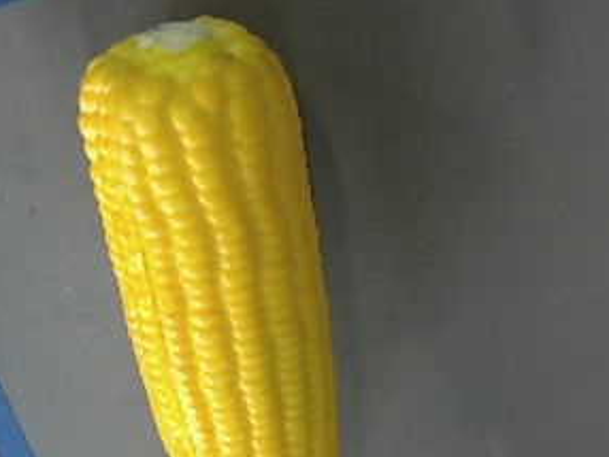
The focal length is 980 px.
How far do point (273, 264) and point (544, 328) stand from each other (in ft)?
0.362

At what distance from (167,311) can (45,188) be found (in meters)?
0.054

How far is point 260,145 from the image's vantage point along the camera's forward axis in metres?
0.212

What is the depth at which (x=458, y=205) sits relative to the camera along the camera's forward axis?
0.275 meters

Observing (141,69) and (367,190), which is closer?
(141,69)

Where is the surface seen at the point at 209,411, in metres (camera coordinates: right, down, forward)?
(-0.023, 0.044, 0.240)

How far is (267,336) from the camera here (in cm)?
23.0

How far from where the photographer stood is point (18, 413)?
28.3 cm

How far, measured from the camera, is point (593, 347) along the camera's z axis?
303 mm

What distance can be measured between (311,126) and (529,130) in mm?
60

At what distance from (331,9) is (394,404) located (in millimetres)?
124

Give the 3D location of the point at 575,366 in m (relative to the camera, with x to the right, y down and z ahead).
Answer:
(0.084, 0.043, 0.306)

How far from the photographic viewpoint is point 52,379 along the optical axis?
0.917 ft

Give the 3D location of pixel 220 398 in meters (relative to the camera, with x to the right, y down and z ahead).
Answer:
(-0.020, 0.040, 0.236)

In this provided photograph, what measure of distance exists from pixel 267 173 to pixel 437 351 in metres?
0.106

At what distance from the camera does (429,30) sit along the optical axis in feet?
0.824

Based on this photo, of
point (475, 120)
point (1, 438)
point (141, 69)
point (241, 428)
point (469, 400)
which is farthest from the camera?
point (469, 400)

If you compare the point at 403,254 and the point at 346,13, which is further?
the point at 403,254

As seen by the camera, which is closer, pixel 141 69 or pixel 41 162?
pixel 141 69

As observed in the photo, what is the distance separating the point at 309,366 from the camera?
0.799ft

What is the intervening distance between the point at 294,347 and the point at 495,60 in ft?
0.302

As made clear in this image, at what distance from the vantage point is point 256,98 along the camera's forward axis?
0.684ft

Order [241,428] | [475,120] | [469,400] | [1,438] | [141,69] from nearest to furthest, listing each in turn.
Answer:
[141,69] < [241,428] < [475,120] < [1,438] < [469,400]
